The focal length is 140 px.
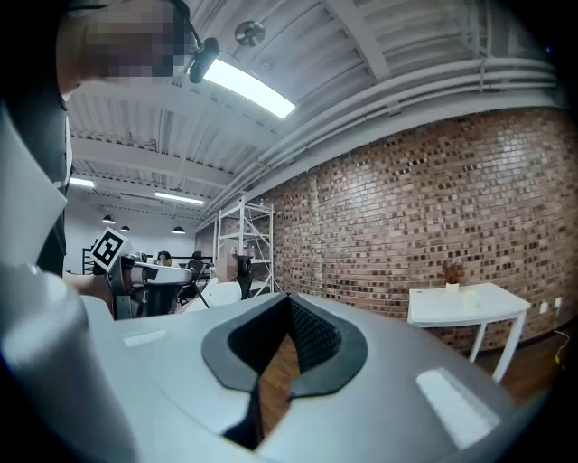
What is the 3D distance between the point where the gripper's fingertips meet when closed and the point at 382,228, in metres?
1.442

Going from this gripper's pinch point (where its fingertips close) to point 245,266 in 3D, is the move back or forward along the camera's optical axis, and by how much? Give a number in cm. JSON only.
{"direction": "forward", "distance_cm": 98.3}

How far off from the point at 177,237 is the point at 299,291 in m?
4.745

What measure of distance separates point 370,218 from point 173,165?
343.2cm

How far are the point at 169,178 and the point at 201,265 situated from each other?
2529 mm

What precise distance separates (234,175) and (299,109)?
215.7cm

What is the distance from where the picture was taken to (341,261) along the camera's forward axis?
4.809ft

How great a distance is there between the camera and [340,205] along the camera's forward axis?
1.555m

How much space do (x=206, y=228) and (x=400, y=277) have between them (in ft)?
17.856

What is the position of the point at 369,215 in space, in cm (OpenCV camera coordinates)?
(84.2, -11.7, 130.7)

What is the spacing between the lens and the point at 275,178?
252.2cm

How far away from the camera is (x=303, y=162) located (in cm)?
204.0

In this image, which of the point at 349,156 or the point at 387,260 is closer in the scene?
the point at 387,260

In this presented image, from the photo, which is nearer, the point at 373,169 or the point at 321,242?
the point at 373,169

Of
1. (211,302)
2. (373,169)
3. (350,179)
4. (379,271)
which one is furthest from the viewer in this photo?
(350,179)

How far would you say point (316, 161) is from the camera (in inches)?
73.37

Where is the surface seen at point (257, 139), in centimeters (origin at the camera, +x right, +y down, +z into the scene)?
(-45.2, -125.2, 174.3)

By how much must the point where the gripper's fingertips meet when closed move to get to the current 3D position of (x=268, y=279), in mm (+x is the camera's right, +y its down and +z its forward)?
(-337, 828, 2063)

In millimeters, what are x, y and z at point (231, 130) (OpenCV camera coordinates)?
(-765, -1275, 1513)

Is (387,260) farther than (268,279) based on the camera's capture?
No

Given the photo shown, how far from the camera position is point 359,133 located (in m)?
1.420

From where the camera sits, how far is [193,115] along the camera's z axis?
1.192 metres

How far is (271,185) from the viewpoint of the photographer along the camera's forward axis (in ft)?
8.440

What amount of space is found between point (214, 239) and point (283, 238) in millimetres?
3288

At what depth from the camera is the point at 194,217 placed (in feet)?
14.213

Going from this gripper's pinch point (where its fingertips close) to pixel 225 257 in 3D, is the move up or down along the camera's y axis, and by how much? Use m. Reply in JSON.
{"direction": "down", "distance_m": 0.204}

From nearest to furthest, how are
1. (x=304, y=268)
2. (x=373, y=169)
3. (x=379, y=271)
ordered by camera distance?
(x=379, y=271), (x=373, y=169), (x=304, y=268)
